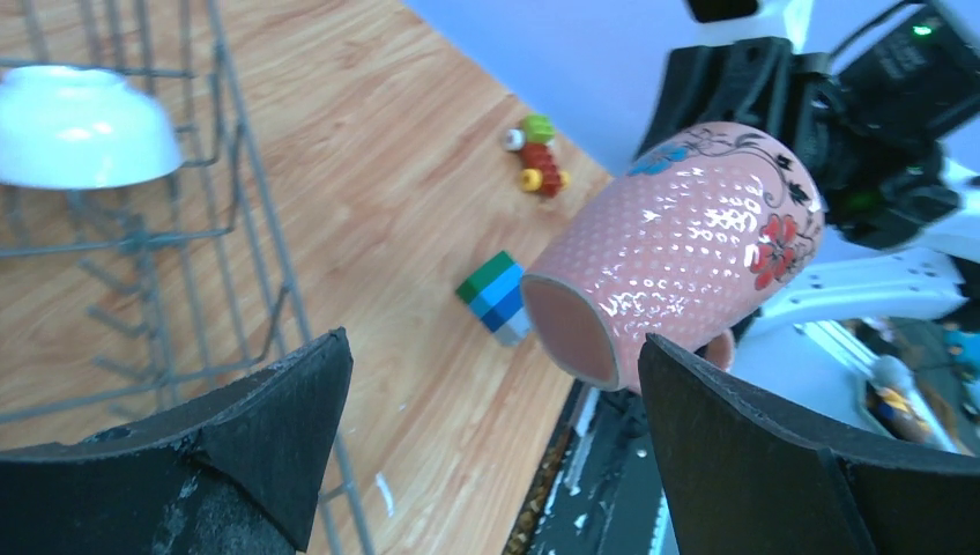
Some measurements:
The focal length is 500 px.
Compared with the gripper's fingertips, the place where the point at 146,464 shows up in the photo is lower.
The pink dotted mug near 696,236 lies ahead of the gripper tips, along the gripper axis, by 1.7 in.
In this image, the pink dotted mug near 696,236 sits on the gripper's right.
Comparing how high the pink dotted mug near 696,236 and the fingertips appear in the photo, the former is higher.
